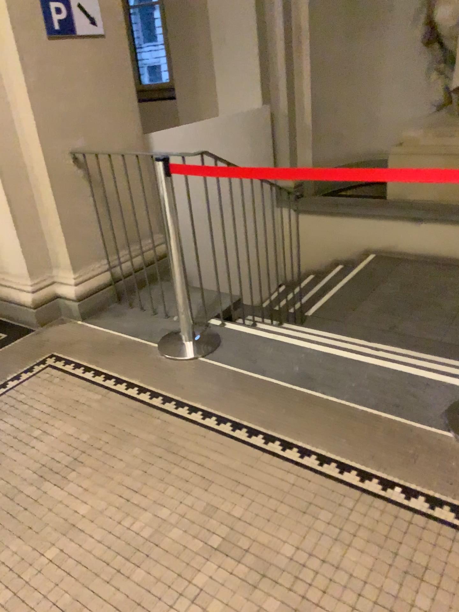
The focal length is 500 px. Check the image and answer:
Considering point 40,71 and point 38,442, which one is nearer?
point 38,442

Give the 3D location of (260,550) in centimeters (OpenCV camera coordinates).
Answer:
(10, 78, 157)

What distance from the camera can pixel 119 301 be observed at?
3.42 m

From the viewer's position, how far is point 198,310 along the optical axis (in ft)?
10.3

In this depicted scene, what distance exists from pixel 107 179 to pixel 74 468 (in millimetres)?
1841

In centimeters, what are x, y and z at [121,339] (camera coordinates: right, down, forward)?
(-62, 23, 293)

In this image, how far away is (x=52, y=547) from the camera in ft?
5.41

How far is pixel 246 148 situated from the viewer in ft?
15.7

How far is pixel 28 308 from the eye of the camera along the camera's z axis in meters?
3.16

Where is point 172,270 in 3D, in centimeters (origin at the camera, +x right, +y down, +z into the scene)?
(-30, -15, 264)

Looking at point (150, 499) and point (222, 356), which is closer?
point (150, 499)

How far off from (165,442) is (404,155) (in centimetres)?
396

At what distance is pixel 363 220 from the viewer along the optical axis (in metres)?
4.94

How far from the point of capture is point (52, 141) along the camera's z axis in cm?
295

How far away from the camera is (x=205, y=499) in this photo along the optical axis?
69.8 inches

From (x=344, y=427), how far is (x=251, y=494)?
1.66 ft

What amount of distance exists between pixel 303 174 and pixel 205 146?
2533mm

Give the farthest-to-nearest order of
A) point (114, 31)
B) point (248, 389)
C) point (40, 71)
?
point (114, 31)
point (40, 71)
point (248, 389)

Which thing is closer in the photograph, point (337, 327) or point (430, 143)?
point (337, 327)

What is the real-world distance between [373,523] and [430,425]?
0.56m

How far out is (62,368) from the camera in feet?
8.81

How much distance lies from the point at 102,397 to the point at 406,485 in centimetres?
140

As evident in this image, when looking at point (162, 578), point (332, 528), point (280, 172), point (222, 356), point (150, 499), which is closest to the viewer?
point (162, 578)
